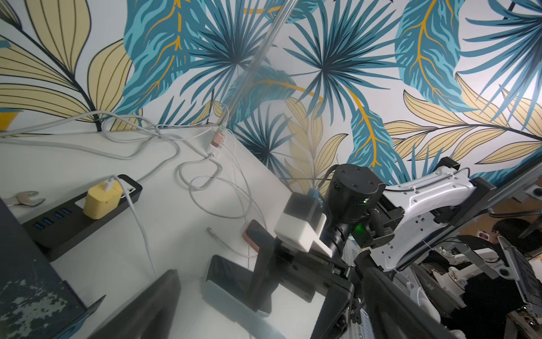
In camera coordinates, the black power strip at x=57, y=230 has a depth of 25.2 centimeters.
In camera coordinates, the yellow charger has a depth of 27.8 centimeters.
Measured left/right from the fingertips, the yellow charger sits 24.4 centimeters left.
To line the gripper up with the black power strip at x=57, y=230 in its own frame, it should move 28.5 centimeters left and 9.4 centimeters down.
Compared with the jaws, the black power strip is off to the left.
